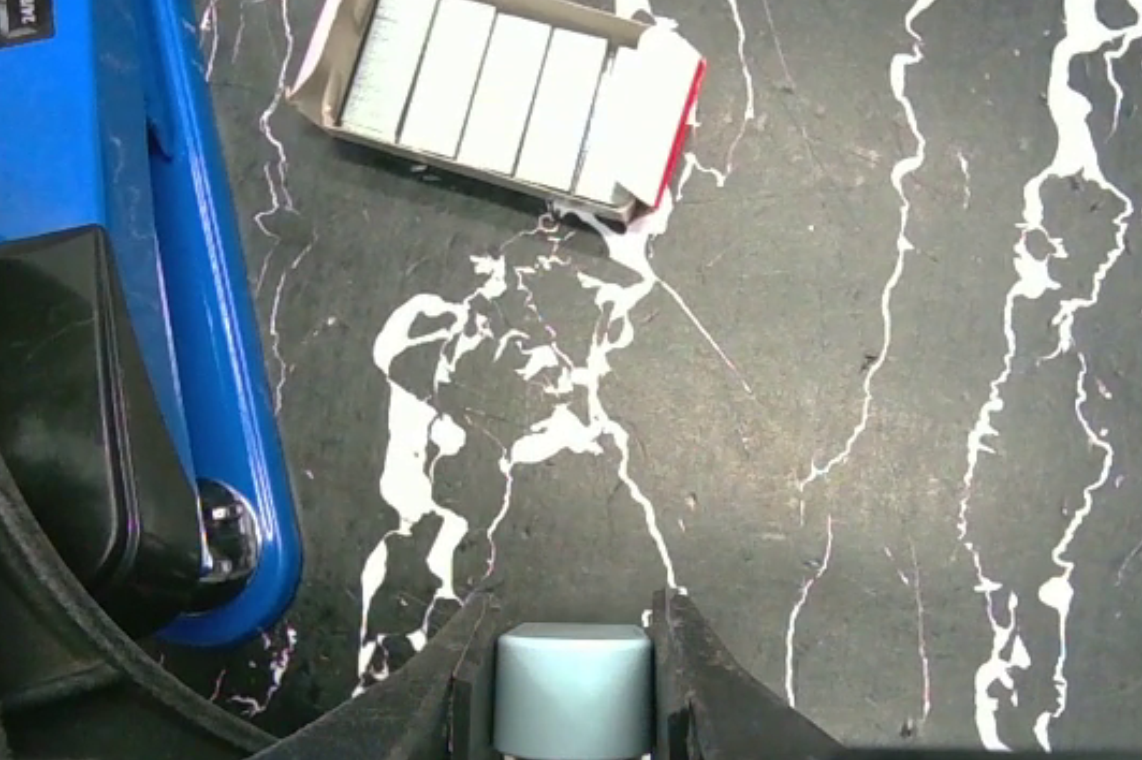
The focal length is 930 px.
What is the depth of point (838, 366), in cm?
20.1
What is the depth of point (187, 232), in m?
0.190
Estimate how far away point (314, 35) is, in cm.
19.1
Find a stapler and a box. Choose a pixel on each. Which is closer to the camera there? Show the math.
Stapler: at (110, 359), depth ≈ 14.6 cm
Box: at (576, 138), depth ≈ 19.7 cm
Comparison: 14.6 < 19.7
Answer: stapler
